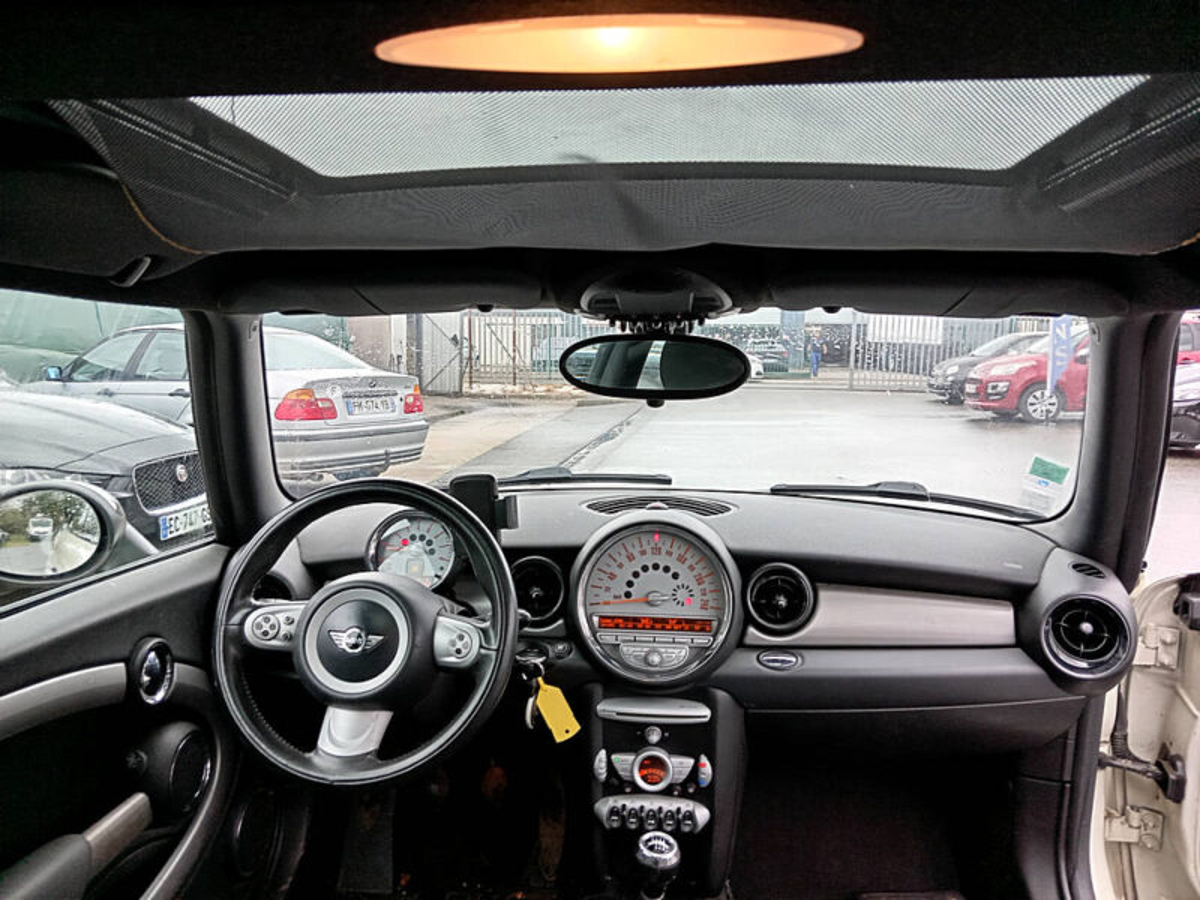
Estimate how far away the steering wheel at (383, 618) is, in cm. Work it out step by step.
Endpoints: (212, 632), (518, 632)
Real size ~ 38.2 cm
Apparent size = 518 - 212 = 306 px
Focal length ~ 870 px
Depth = focal length * real size / apparent size = 870 * 38.2 / 306 = 108.6 cm
